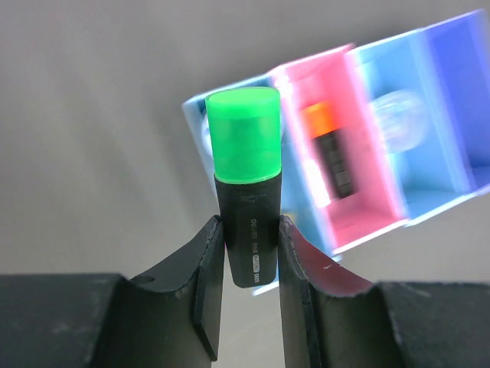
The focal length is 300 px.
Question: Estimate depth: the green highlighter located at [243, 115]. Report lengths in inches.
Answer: 4.0

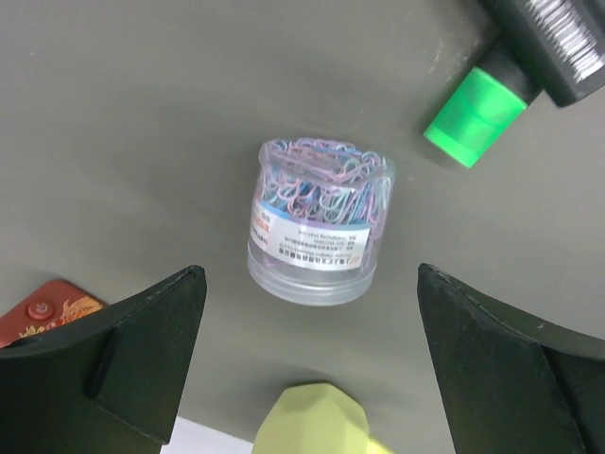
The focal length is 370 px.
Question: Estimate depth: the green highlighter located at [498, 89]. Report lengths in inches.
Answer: 5.6

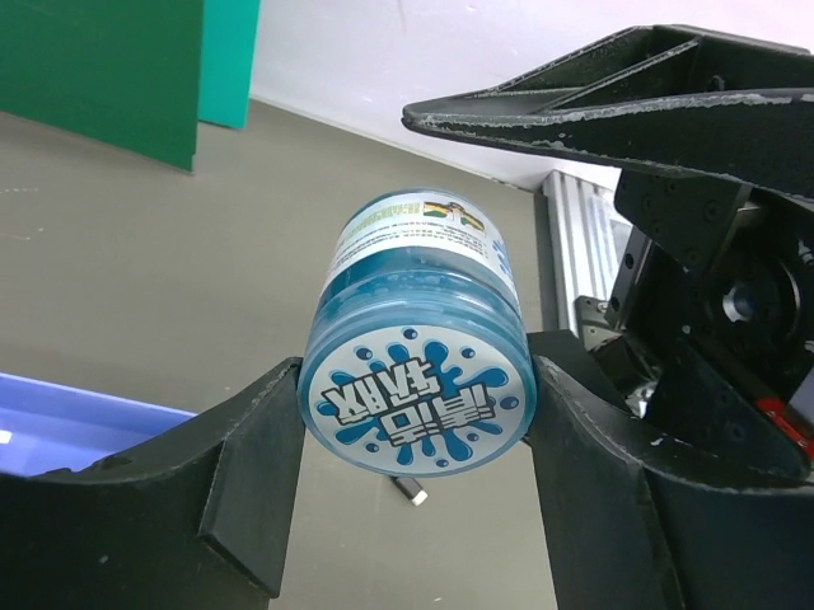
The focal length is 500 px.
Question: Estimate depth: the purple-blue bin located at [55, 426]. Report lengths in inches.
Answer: 14.3

